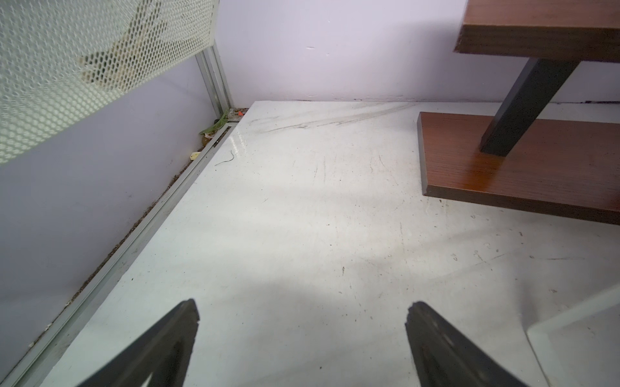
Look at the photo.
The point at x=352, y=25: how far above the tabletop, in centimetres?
It's 10.9 cm up.
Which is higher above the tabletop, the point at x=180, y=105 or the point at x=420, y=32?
It's the point at x=420, y=32.
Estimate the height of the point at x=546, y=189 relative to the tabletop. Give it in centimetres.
It's 1.6 cm up.
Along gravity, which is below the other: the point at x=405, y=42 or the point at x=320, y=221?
The point at x=320, y=221 is lower.
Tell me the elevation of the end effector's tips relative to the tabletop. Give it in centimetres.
The drop is 8.1 cm.
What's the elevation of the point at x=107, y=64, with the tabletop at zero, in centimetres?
Its height is 15.0 cm.
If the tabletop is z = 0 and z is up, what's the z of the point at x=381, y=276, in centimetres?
Its height is 0.0 cm.
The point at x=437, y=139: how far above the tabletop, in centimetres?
Its height is 1.7 cm.
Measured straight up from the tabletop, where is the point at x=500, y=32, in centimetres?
Its height is 14.5 cm.
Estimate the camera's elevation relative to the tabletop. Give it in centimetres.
It's 18.4 cm up.
